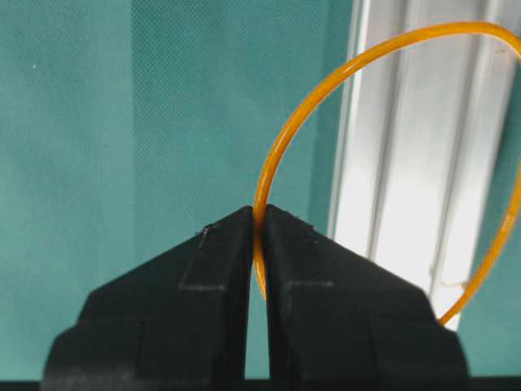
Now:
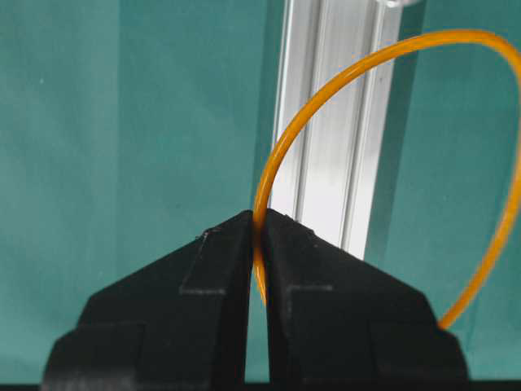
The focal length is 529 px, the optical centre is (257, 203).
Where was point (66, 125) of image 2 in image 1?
[79, 145]
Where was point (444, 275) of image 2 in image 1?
out of view
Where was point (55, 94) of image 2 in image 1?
[65, 107]
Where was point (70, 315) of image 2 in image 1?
hidden
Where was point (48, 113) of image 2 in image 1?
[56, 131]
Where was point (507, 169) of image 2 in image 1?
out of view
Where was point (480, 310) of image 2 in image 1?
out of view
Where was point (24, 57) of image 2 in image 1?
[26, 60]
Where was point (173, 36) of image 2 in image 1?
[214, 30]
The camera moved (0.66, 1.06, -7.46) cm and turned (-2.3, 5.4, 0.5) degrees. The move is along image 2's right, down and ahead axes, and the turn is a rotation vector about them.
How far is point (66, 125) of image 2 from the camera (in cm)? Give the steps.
Same point in image 1: (79, 145)
Lens distortion: small
Corrected for the turn = (79, 145) rotated by (2.3, -5.4, -0.5) degrees = (20, 123)
Parallax in x = 20 - 66 = -46 px
Pixels from centre = 20 - 257 = -237 px
Depth = (focal length · move right - pixels from centre · move ahead) / parallax = (529 · 0.66 - (-237) · (-7.46)) / (-46) = (349.14 - 1768.02) / (-46) = -1418.88 / (-46) = 30.8 cm
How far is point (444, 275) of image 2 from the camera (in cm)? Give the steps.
Same point in image 1: out of view, so can't triangulate
Depth by eye ≈ 36.9 cm
